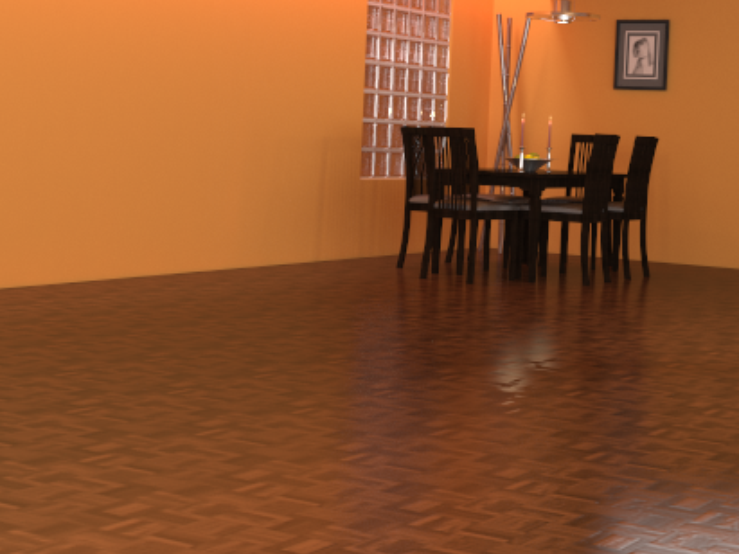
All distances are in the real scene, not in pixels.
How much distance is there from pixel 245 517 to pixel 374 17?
22.1 ft

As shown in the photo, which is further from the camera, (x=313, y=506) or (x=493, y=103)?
(x=493, y=103)

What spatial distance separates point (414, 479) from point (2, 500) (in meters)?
0.90

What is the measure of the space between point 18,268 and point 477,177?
245 cm

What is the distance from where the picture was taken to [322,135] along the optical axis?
9.14 metres

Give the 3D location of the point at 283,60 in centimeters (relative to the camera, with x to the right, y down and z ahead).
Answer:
(-48, -119, 873)

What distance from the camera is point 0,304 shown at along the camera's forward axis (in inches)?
252

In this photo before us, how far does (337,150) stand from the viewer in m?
9.28

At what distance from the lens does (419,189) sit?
9091 mm

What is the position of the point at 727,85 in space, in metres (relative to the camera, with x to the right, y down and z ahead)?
(2.26, -1.21, 10.06)

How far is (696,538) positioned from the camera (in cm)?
313

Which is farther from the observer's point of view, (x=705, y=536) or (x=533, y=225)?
(x=533, y=225)

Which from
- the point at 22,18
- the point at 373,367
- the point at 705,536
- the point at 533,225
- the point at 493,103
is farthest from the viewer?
the point at 493,103

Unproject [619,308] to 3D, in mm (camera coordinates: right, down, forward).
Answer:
(1141, 140, 7352)

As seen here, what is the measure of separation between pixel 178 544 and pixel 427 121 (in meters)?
7.48

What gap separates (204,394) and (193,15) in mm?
3893

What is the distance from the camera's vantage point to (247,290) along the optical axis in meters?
7.40

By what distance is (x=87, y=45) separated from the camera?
24.0 ft

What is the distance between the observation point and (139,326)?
5.92 meters

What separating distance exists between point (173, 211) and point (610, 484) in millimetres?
4739

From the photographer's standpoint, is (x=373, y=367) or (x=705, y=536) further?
(x=373, y=367)

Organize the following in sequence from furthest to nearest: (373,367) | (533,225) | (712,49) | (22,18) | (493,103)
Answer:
1. (493,103)
2. (712,49)
3. (533,225)
4. (22,18)
5. (373,367)

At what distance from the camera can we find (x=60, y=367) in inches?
191
